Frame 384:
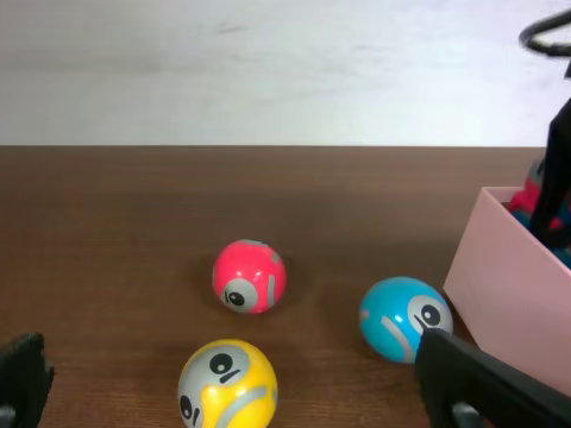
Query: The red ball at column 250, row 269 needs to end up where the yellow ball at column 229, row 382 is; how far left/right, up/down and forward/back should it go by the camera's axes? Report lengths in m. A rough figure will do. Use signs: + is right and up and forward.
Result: [-0.01, -0.05, -0.09]
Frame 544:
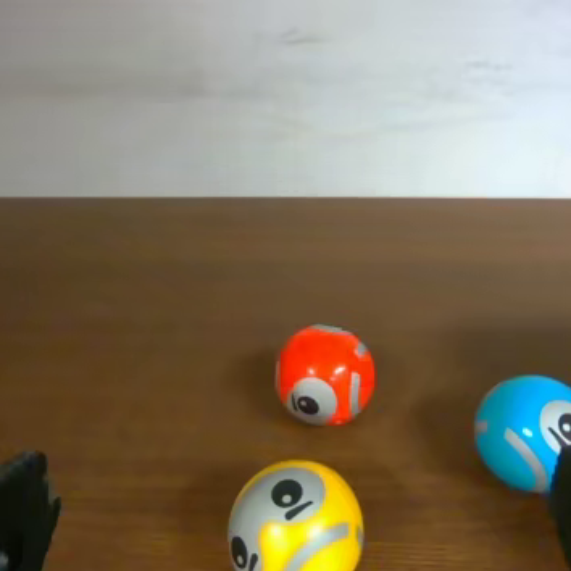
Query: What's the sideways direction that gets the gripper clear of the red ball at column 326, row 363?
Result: left
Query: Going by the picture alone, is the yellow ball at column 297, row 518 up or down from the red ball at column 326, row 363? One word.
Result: down
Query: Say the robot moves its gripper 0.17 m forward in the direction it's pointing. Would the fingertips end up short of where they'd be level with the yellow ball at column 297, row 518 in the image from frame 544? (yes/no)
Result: No
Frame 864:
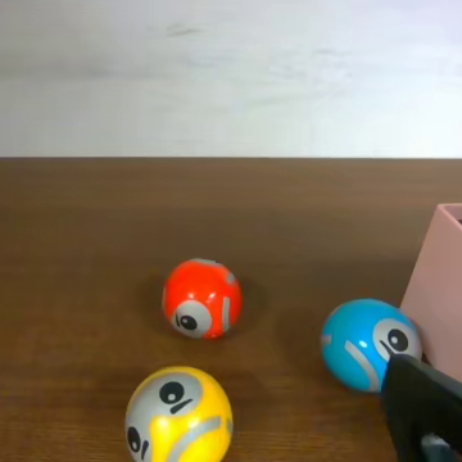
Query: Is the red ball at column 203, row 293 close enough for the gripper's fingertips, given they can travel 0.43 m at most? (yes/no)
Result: Yes
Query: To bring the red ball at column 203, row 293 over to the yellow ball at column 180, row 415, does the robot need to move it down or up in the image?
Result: down
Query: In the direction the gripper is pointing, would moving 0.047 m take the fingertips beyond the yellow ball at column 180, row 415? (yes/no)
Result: No
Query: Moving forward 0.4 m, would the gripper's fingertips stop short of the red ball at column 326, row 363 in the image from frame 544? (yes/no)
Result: No
